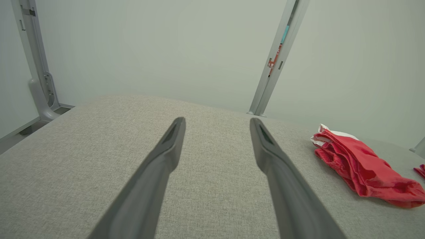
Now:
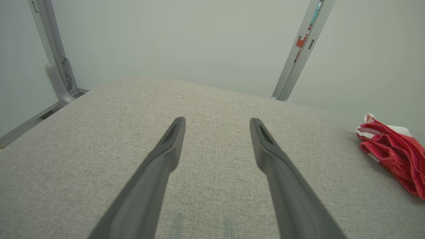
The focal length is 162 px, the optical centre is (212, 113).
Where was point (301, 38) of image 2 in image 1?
[272, 59]
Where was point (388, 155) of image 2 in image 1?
[333, 160]
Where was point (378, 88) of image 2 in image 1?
[340, 102]
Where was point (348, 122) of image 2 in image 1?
[309, 133]
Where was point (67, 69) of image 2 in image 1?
[50, 84]
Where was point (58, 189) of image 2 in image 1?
[49, 192]
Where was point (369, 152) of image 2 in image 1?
[320, 157]
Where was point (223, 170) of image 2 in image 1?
[195, 174]
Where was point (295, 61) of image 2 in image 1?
[267, 79]
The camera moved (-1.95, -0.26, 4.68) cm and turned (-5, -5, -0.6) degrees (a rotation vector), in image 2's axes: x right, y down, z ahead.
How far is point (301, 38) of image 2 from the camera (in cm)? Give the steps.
Match in image 1: (272, 59)
Lens distortion: small
With the camera's turn undone = (272, 59) rotated by (5, 5, 0.6) degrees = (292, 41)
Parallax in x = 292 - 301 = -9 px, too small to triangulate
Depth by eye ≈ 59.1 cm
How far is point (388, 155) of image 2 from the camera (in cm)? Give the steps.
Match in image 1: (333, 160)
Lens distortion: too large to triangulate
Depth by eye ≈ 23.6 cm
